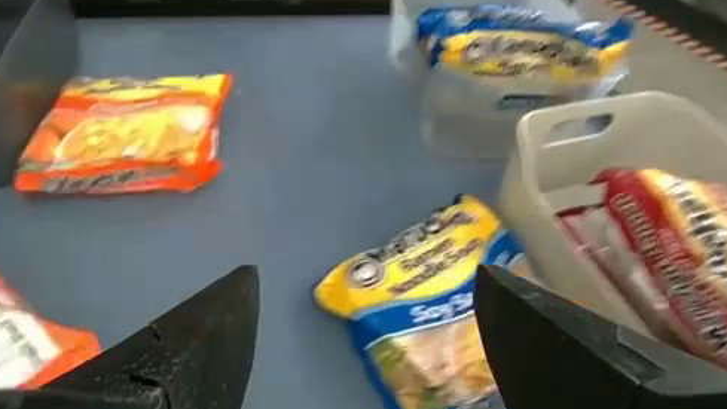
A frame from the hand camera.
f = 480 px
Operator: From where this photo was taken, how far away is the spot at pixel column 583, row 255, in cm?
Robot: Roughly 26.5 centimetres.
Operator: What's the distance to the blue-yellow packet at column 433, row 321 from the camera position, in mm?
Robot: Roughly 254 millimetres.
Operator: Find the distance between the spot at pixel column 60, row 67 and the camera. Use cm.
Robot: Roughly 36.5 centimetres.
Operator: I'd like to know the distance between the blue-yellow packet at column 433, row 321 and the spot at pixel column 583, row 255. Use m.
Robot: Roughly 0.088 metres.
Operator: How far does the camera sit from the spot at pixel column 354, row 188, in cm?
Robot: Roughly 35.4 centimetres.
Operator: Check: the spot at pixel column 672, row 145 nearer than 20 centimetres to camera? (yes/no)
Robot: No.
